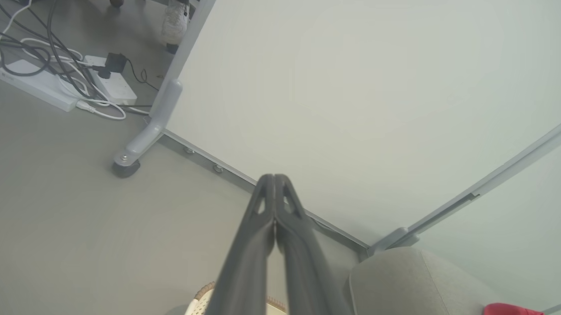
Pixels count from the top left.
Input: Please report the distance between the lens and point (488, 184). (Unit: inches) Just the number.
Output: 32.2
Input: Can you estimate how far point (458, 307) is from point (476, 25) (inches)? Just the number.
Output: 25.3
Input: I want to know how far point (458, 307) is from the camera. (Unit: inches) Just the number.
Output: 19.9
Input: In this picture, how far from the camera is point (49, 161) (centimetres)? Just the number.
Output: 56.0
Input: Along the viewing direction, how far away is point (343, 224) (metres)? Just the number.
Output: 0.959
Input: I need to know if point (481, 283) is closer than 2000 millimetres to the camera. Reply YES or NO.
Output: YES
